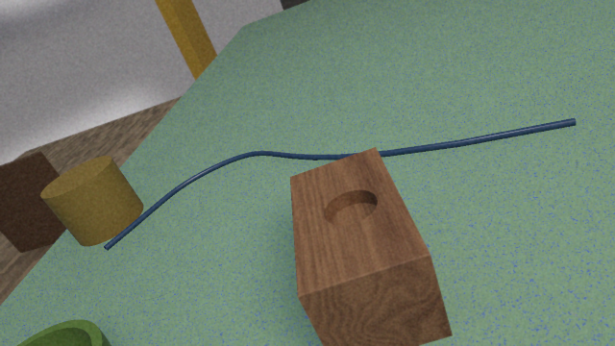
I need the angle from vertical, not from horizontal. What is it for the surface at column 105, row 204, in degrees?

0°

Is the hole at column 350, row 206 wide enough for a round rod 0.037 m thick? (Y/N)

N

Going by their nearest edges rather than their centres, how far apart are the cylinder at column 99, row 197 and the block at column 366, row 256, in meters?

0.189 m

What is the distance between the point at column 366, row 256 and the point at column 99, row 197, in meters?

0.260 m

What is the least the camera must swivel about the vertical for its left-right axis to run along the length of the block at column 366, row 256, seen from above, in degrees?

86°

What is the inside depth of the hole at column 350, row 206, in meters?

0.008 m

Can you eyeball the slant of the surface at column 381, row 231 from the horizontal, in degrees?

0°

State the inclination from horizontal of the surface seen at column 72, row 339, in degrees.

84°

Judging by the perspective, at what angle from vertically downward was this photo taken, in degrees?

62°

